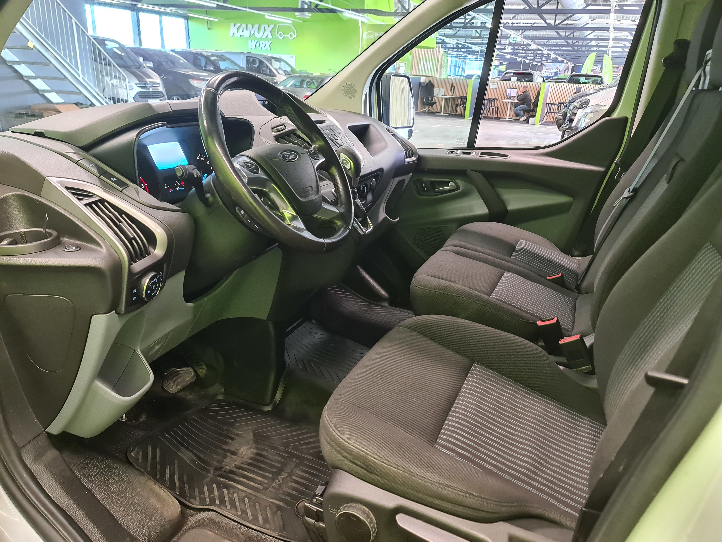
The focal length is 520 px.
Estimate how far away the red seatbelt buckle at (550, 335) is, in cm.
120.2
